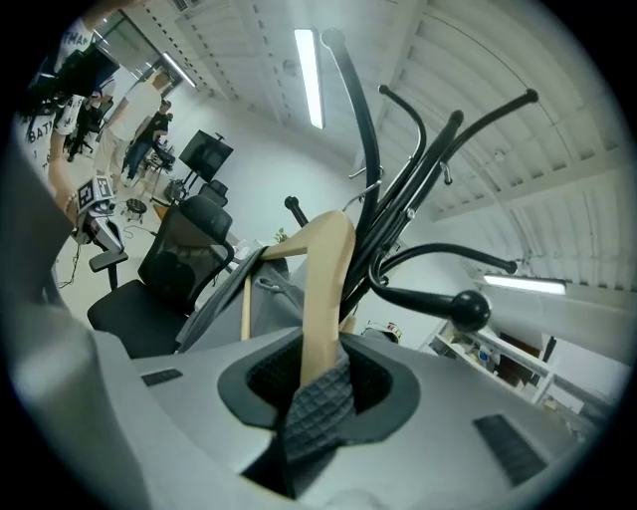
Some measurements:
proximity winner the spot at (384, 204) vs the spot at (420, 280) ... the spot at (384, 204)
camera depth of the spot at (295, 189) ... 2.29 meters
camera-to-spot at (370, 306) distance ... 2.00 meters
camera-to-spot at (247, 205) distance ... 2.30 meters
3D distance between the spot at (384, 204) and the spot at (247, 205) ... 2.59 meters
